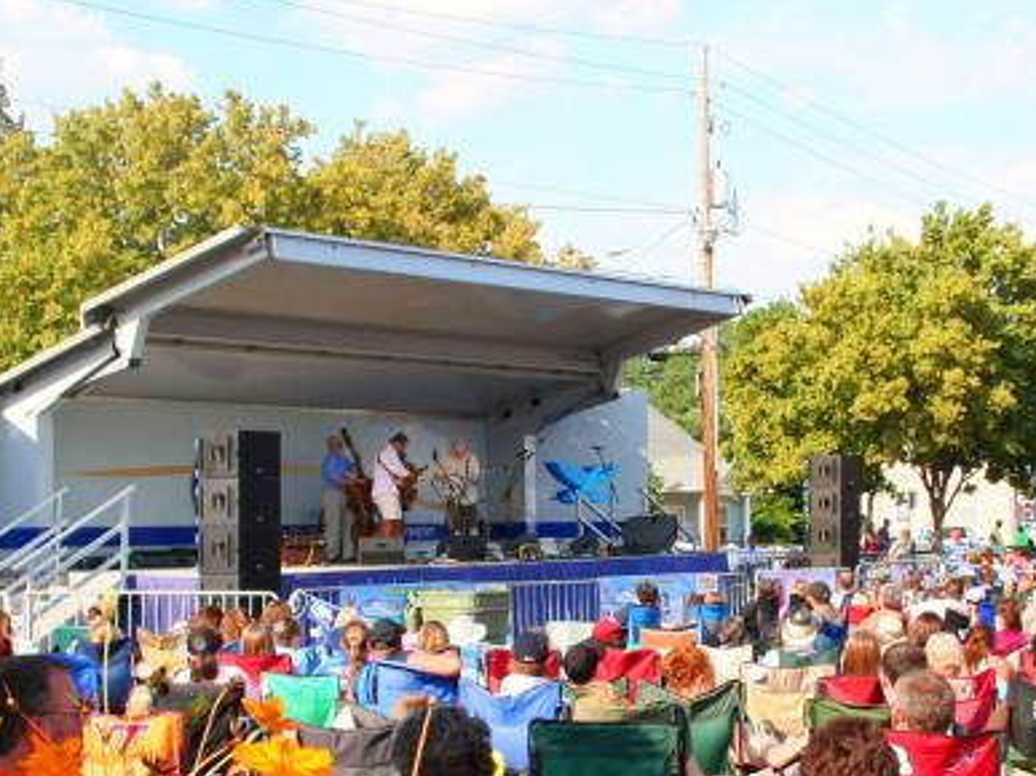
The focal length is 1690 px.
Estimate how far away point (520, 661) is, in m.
8.273
